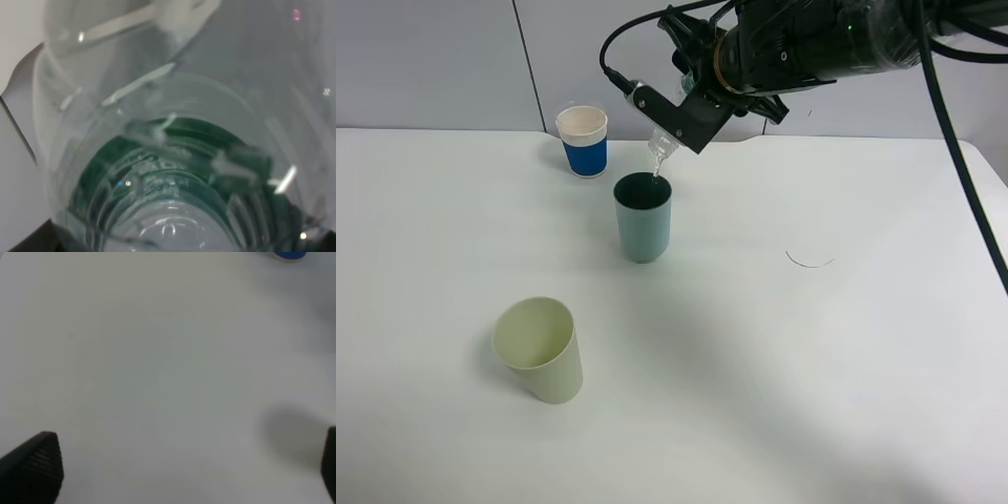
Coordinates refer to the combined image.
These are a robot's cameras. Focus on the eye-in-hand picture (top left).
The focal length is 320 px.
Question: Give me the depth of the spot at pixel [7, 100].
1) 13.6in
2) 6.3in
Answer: 1) 13.6in

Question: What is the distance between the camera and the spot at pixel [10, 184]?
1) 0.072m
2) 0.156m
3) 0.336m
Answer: 3) 0.336m

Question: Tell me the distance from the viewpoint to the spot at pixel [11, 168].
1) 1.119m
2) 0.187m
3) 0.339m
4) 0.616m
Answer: 3) 0.339m

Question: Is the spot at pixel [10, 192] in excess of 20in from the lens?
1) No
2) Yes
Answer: 1) No

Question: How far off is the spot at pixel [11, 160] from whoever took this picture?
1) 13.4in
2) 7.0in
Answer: 1) 13.4in

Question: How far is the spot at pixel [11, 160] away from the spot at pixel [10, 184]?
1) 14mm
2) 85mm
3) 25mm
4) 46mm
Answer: 3) 25mm

